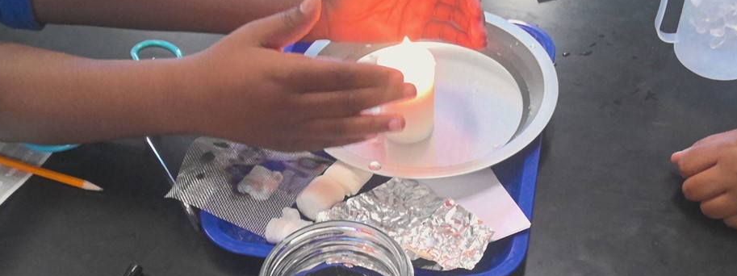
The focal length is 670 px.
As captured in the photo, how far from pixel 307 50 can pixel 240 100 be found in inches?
7.4

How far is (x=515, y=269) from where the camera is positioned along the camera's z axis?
1.81 feet

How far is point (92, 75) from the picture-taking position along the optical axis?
65 centimetres

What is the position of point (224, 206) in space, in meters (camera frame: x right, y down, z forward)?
(-0.13, 0.06, 0.60)

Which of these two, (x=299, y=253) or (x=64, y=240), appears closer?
(x=299, y=253)

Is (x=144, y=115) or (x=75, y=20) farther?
(x=75, y=20)

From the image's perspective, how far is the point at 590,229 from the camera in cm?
58

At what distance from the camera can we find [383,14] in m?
0.79

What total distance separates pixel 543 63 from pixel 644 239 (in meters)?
0.22

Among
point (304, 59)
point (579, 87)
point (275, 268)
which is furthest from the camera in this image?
point (579, 87)

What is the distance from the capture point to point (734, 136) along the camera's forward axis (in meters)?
0.60

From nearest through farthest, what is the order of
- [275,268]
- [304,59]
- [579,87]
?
1. [275,268]
2. [304,59]
3. [579,87]

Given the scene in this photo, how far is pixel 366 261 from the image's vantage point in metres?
0.52

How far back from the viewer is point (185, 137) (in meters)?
0.69

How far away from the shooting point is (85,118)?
0.65 m

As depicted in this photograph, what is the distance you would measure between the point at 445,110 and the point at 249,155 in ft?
0.70

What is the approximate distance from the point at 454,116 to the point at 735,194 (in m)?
0.28

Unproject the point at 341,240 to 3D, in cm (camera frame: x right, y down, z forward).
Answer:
(-2, 8, 52)

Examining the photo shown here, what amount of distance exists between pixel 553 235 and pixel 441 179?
0.38 feet

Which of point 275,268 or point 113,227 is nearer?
point 275,268

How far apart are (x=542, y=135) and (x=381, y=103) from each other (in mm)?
174

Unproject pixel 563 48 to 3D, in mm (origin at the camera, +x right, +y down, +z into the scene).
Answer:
(225, -104, 758)

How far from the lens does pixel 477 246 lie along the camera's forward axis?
0.55m
